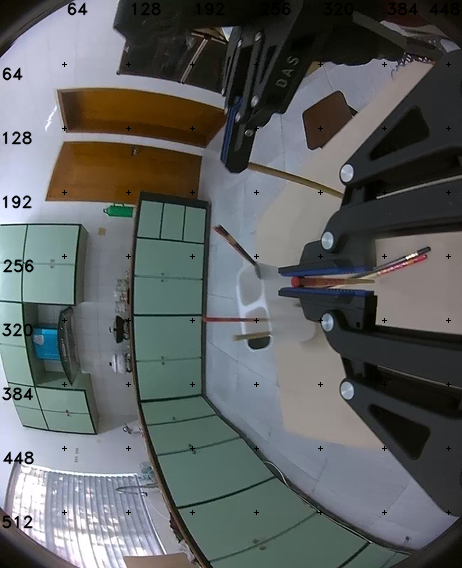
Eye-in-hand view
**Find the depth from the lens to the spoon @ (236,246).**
About 0.33 metres from the camera.

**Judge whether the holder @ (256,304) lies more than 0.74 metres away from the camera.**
no

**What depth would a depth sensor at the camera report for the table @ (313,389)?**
Depth: 0.37 metres.

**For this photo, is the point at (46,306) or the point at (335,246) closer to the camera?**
the point at (335,246)

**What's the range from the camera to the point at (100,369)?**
About 2.14 metres.

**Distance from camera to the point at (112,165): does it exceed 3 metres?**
no

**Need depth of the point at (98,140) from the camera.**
About 1.98 metres from the camera.

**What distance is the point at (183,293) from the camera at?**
Looks like 2.11 metres.

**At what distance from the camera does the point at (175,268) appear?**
It's roughly 2.06 metres from the lens.

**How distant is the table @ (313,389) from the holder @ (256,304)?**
That's roughly 0.21 metres.

